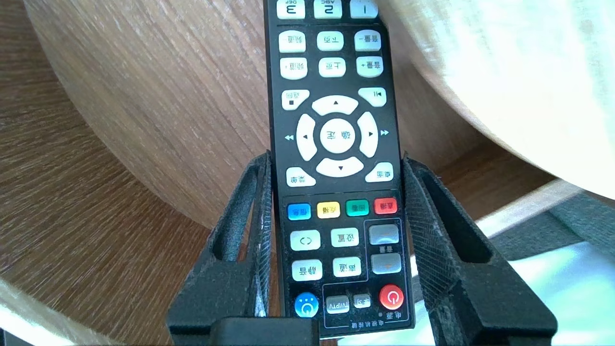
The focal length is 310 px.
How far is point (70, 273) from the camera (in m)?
0.141
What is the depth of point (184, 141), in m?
0.207
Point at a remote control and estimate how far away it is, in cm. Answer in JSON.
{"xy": [338, 197], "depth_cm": 11.2}
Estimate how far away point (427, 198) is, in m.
0.095
